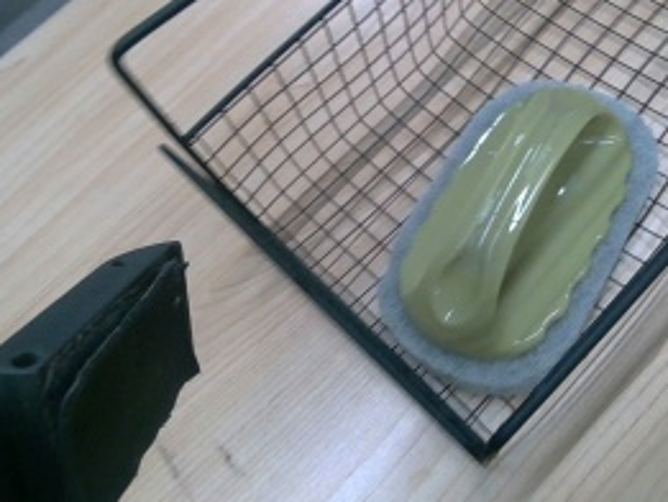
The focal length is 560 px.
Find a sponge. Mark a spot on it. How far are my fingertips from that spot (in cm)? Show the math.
Where the fingertips would meet: pixel (421, 270), depth ≈ 11.4 cm
Sponge: pixel (495, 364), depth ≈ 19.8 cm
Ahead = object depth − fingertip depth = 19.8 − 11.4 = 8.4 cm
Right of the fingertips ≈ 3.4 cm
Down from the fingertips ≈ 3.9 cm
Distance = √(ahead² + right² + down²) = √(8.4² + 3.4² + 3.9²) = 9.9 cm
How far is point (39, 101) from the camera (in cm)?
33.5
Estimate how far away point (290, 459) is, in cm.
22.1
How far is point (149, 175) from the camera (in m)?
0.295
